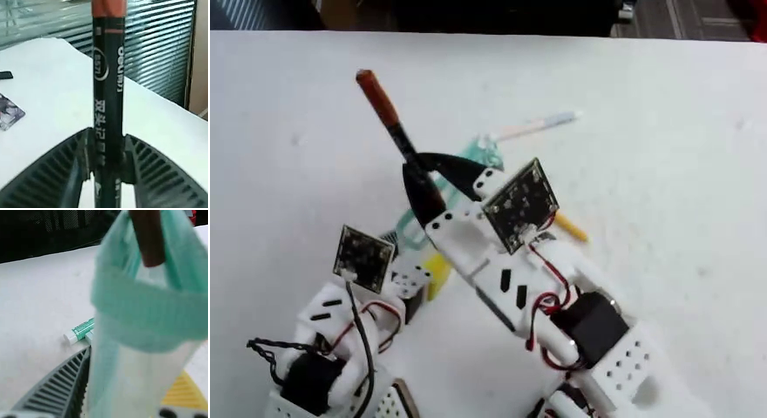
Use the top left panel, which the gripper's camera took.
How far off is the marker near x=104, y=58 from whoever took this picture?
4.8 in.
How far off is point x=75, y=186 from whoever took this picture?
4.1 in.
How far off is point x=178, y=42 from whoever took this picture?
46.2 in.
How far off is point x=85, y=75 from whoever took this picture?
25.6 in.
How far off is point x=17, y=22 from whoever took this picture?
29.1 in.
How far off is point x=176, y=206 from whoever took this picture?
3.6 in.
